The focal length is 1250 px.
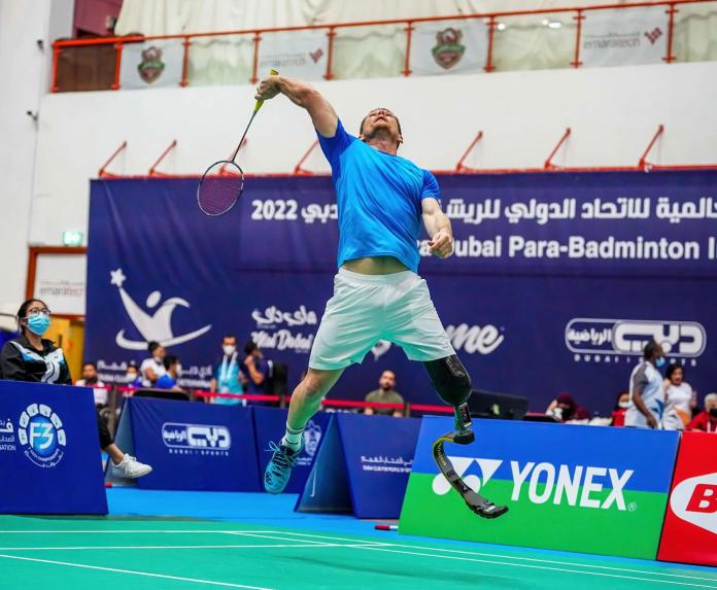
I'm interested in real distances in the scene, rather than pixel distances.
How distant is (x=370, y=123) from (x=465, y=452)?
3296 millimetres

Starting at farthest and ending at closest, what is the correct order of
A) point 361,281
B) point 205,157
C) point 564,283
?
point 205,157 > point 564,283 > point 361,281

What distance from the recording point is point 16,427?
901cm

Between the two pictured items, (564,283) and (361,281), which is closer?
(361,281)

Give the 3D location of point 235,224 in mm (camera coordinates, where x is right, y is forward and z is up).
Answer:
(-2130, 21656, 1212)

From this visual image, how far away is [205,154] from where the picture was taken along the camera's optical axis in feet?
76.1

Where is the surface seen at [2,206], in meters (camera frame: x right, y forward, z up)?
(-7.13, 25.06, 1.77)

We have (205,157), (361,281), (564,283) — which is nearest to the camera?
(361,281)

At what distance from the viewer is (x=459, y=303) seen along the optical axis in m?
19.8

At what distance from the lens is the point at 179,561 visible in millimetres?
6348

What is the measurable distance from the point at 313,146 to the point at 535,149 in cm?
406

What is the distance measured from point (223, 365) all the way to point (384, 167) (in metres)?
12.9

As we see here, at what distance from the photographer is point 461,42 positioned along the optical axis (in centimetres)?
2070

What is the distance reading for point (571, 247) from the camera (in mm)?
19047

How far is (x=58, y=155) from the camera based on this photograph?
80.3ft

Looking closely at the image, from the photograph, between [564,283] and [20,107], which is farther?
[20,107]

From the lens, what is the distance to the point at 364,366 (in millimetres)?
20469

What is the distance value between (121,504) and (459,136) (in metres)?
11.6

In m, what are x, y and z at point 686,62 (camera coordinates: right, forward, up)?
(5.01, 19.12, 3.56)

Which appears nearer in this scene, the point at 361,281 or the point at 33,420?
the point at 361,281

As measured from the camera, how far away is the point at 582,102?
19969mm

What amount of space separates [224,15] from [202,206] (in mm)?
15540

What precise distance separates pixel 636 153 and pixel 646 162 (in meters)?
0.22
